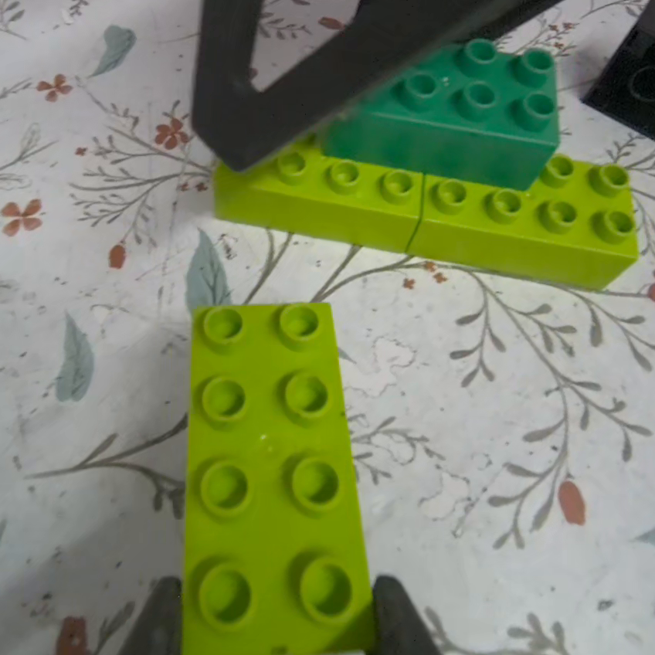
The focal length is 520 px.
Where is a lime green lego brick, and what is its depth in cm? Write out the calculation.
Location: (554, 232)
Edges: (424, 196), (636, 232)
Size in the image = sqrt((636 - 424)**2 + (232 - 196)**2) = 215 px
Real size ~ 6.1 cm
Depth = focal length * real size / size in the image = 520 * 6.1 / 215 = 14.8 cm
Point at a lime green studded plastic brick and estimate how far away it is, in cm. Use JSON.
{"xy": [276, 593], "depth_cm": 8.6}
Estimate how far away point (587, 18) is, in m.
0.212
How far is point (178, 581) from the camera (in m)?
0.092
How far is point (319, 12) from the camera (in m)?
0.211
